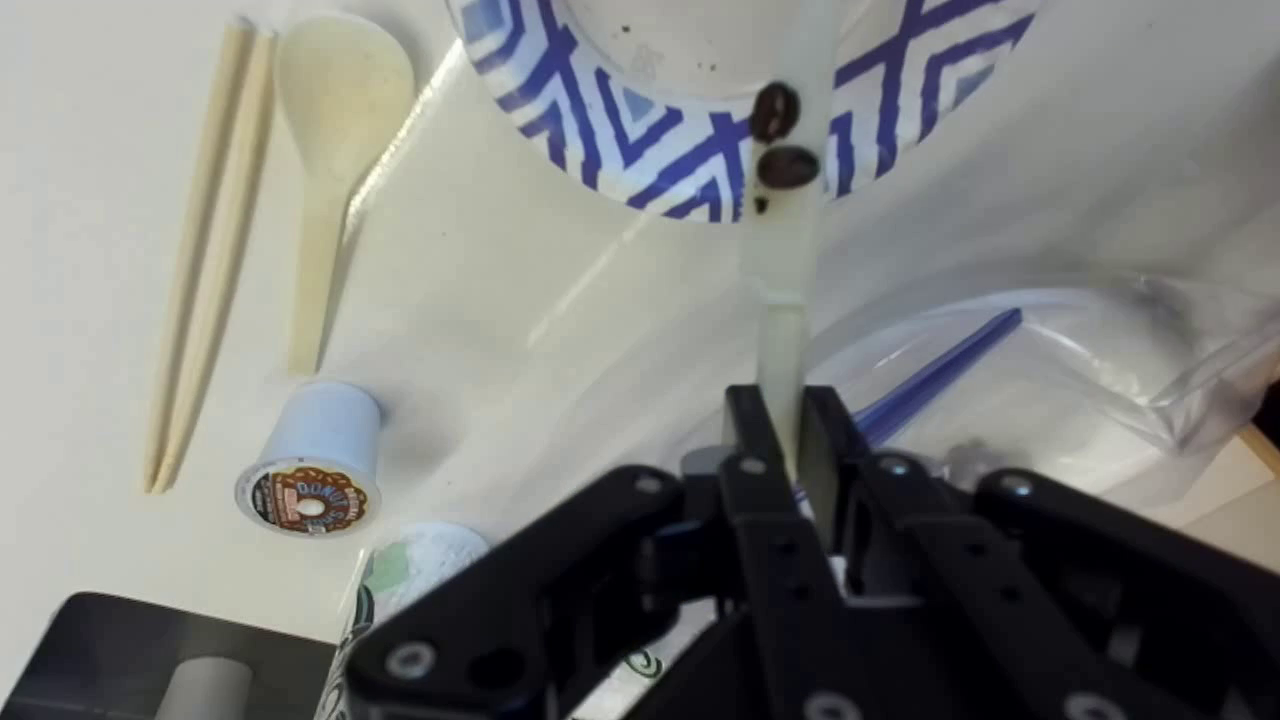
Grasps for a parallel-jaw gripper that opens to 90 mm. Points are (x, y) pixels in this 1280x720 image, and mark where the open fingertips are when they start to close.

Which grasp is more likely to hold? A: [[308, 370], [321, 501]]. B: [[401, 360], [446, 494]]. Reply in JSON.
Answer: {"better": "A", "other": "slips"}

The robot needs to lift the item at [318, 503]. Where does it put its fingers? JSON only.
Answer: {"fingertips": [[224, 424], [415, 459]]}

